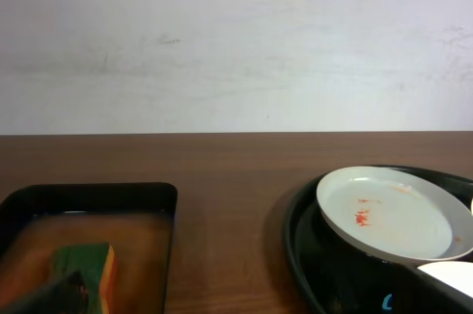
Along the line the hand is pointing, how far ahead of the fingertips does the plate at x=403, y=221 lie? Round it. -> Roughly 0.26m.
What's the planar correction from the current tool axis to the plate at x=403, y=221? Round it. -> Right by 0.20m / down by 0.15m.
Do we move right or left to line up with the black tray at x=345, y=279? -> Right.
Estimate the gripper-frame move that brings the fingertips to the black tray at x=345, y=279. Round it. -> Right by 0.10m / down by 0.16m / forward by 0.16m.
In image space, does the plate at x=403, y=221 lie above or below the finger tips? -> Above.
